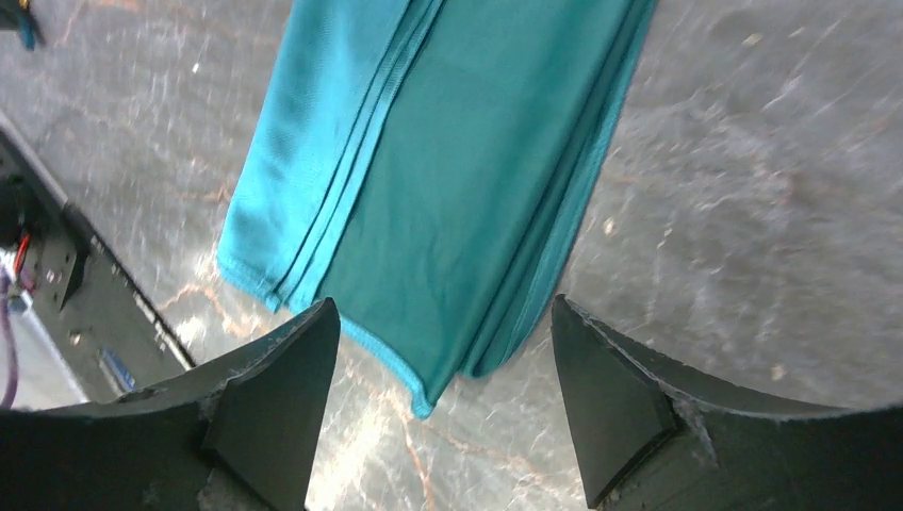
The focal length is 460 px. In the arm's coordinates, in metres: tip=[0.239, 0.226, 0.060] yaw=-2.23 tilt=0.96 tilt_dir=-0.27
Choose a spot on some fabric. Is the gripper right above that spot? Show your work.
Fabric: pixel (430, 238)
Where the gripper would land: (497, 295)
Offset right in the image ~ -0.033 m
Offset up in the image ~ 0.023 m
Image right, in the arm's axes = (cos(yaw), sin(yaw)) = (cos(-2.23), sin(-2.23)) = (-0.612, -0.790)
Image up, in the arm's axes = (-sin(yaw), cos(yaw)) = (0.790, -0.612)
Move = offset right * image right + offset up * image up = -0.033 * (-0.612, -0.790) + 0.023 * (0.790, -0.612) = (0.038, 0.012) m
New position = tip + move = (0.239, 0.226) + (0.038, 0.012) = (0.277, 0.238) m
Distance to move = sqrt(0.038**2 + 0.012**2) = 0.040 m
Lined up (within 0.02 m)? 0.040 >= 0.02, so no
